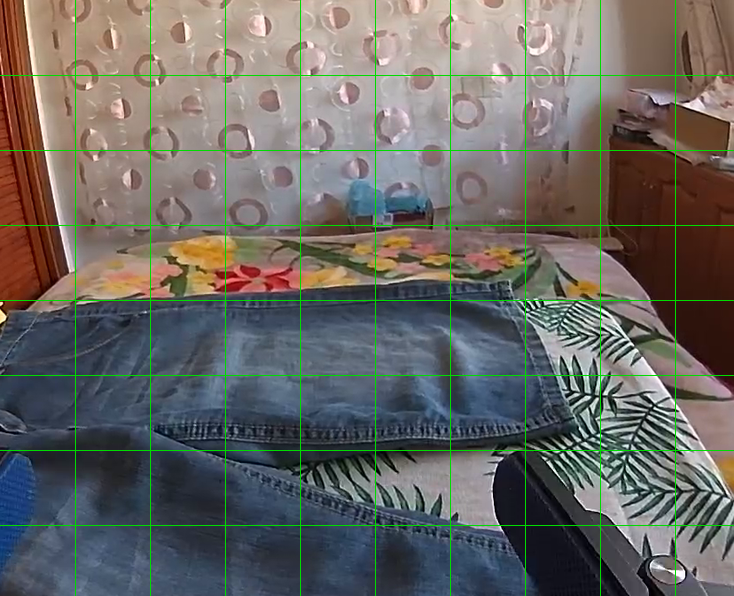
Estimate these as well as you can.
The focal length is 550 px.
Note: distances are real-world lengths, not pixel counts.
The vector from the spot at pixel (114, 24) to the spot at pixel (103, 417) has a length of 2.17 meters.
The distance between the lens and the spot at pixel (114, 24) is 1.90 meters.
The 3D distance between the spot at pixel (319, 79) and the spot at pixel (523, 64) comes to 0.80 meters.
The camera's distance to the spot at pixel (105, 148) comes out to 2.09 meters.
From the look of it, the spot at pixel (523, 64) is 1.98 meters from the camera.
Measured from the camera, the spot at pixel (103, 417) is 0.28 meters away.
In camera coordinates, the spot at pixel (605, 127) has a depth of 2.08 meters.
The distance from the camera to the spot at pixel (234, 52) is 1.97 meters.
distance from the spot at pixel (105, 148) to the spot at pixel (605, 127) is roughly 2.08 meters
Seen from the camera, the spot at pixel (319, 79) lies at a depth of 2.03 meters.
